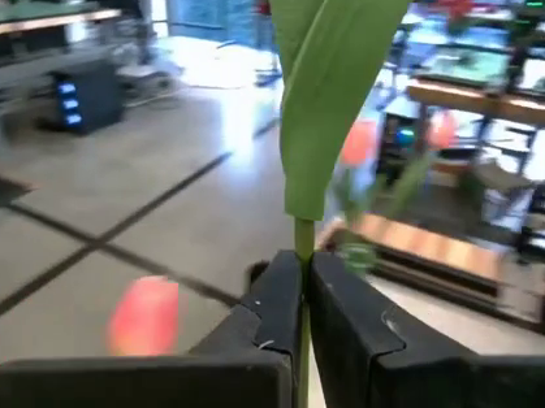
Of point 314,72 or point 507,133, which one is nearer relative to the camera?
point 314,72

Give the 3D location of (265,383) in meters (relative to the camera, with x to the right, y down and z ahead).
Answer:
(-0.001, 0.015, 0.035)

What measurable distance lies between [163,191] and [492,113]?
1836 mm

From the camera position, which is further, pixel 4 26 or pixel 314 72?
pixel 4 26

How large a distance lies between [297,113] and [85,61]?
145.50 inches

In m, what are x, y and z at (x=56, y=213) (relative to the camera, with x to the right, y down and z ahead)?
(-1.222, 0.055, 2.351)

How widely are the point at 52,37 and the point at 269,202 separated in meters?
2.156

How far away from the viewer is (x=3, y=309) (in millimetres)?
1712

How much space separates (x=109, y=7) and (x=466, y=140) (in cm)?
292.3

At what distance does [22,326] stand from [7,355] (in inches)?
5.38

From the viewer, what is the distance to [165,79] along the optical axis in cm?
438.2

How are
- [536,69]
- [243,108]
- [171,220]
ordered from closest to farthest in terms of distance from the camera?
[536,69] < [171,220] < [243,108]

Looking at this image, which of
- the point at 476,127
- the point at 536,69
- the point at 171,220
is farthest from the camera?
the point at 476,127

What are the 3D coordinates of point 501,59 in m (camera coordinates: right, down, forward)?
(1.125, -0.714, 2.065)

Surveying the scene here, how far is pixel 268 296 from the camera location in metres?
0.078

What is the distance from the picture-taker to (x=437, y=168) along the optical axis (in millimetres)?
2323

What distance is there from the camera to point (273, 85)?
4649 mm

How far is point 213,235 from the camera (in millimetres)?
2235

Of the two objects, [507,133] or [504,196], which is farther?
[507,133]

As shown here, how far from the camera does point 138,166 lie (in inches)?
114.06

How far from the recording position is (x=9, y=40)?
285.8 cm

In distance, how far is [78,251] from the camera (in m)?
2.070

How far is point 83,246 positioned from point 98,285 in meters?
0.331
